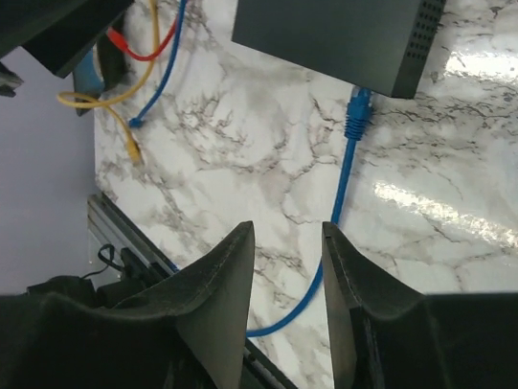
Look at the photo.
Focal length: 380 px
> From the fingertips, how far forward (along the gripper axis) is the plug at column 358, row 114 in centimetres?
approximately 9.8 centimeters
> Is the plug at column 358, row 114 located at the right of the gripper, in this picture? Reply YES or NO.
YES
